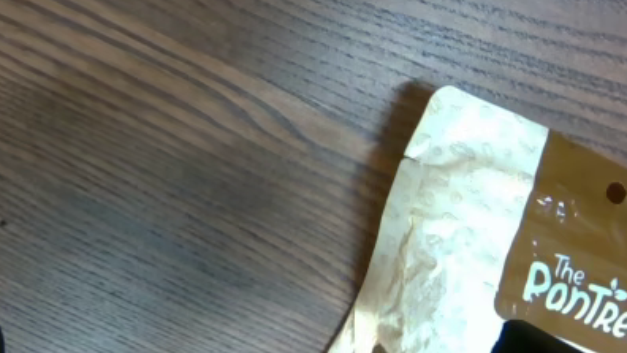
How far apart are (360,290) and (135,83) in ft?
0.407

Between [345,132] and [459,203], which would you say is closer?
[459,203]

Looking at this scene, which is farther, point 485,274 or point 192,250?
point 192,250

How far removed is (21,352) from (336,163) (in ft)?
0.524

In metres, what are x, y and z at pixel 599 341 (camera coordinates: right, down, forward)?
(0.099, 0.057, 0.196)

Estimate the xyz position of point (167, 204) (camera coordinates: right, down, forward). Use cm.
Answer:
(-5.9, 1.2, 20.3)

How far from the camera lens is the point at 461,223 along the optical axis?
0.181 meters

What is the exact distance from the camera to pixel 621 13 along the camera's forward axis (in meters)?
0.205

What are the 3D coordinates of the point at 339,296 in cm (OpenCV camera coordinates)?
(1.0, 5.0, 22.0)

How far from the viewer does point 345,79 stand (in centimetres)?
19.9

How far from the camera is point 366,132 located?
205mm

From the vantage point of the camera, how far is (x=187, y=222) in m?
0.206

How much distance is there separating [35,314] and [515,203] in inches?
7.67

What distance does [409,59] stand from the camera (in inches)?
7.89

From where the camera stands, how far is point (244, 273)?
213 mm

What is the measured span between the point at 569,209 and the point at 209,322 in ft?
0.469

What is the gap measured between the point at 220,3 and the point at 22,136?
0.094 metres

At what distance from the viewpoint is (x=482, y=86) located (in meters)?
0.206

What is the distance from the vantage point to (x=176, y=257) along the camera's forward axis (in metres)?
0.209

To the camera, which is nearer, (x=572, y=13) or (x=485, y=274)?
(x=485, y=274)

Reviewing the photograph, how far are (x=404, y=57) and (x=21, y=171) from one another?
0.518ft
